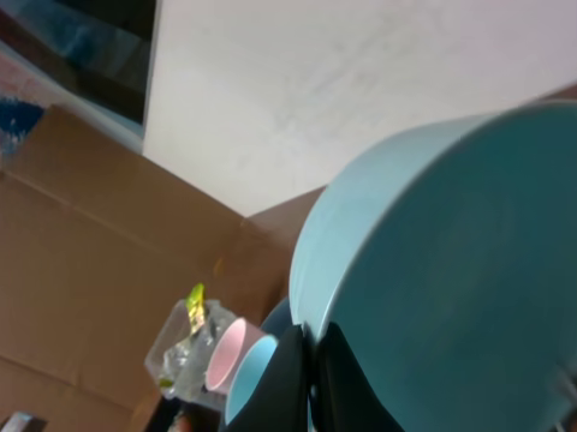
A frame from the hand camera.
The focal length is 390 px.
Which sits in front relative to the camera, the point at (25, 51) or the point at (331, 385)?
the point at (331, 385)
Give me the depth of the point at (10, 117). Measure in inches. Roughly is fine. Write numbers in words.
thirty-nine inches
Please tell me the depth of the point at (135, 305) as seen from the camera. Measure in inches. Roughly is fine. Write numbers in words.
forty-two inches
